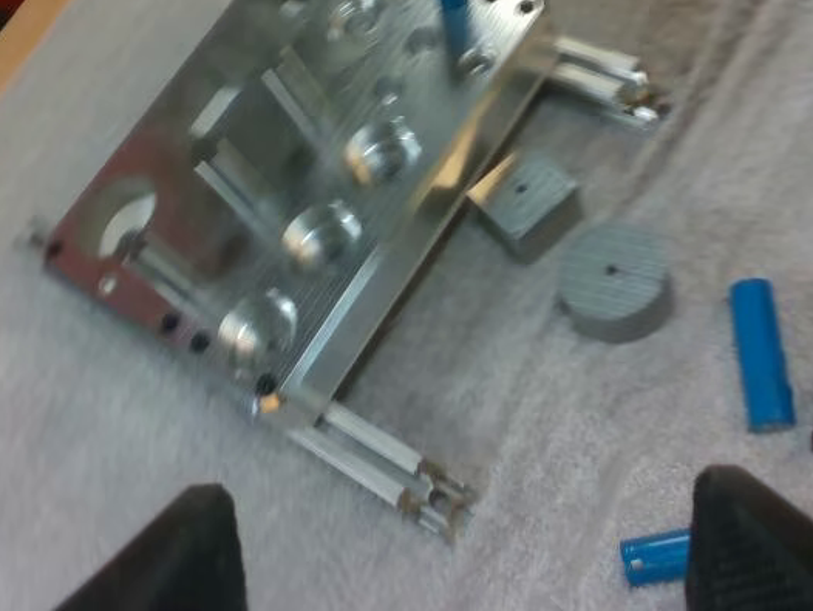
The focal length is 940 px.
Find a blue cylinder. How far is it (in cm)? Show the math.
Location: (753, 308)
Opposite edges: (749, 278), (773, 431)
Span in the image = √((773 - 749)² + (431 - 278)²) = 155 px
Actual span ≈ 6.7 cm
Distance = focal length · actual span / span in the image = 940 · 6.7 / 155 = 40.6 cm
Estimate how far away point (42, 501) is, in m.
0.505
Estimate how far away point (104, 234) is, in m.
0.502
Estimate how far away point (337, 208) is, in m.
0.455
